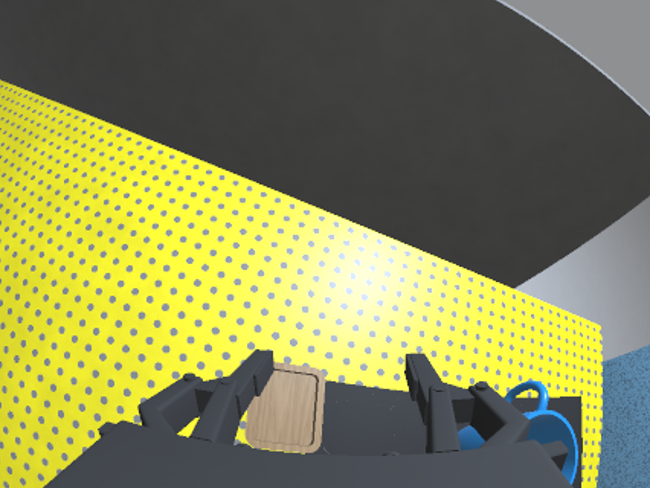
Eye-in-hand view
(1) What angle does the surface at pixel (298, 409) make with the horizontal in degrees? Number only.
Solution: 0
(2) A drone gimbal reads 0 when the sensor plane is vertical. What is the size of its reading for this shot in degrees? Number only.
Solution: 59
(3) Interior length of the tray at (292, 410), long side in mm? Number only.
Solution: 68
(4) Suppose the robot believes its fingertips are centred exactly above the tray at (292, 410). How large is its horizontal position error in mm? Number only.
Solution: 16
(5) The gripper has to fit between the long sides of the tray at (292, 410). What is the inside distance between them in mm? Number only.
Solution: 54
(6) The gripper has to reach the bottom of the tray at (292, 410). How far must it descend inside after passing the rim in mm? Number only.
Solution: 11
